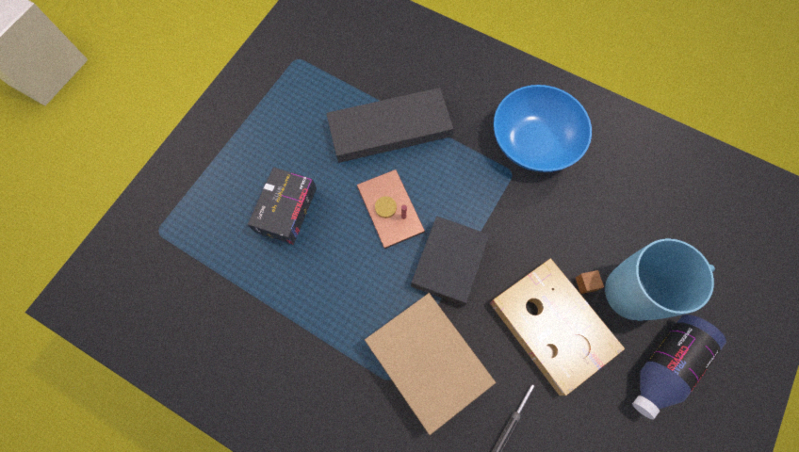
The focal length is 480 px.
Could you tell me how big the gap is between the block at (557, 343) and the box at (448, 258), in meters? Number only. 0.034
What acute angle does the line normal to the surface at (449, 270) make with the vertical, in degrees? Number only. 0
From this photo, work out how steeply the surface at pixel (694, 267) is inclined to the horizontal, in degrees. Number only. 89
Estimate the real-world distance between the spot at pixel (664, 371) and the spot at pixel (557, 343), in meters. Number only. 0.139
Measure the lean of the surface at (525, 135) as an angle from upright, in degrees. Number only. 90
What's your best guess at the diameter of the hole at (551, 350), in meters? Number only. 0.020
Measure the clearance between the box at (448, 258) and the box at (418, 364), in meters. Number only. 0.008
